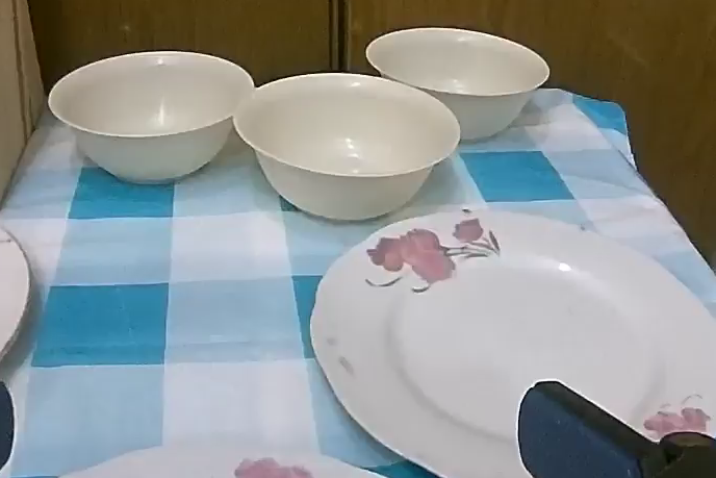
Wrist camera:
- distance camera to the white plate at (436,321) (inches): 12.9
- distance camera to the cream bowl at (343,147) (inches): 17.3
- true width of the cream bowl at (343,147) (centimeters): 10.6
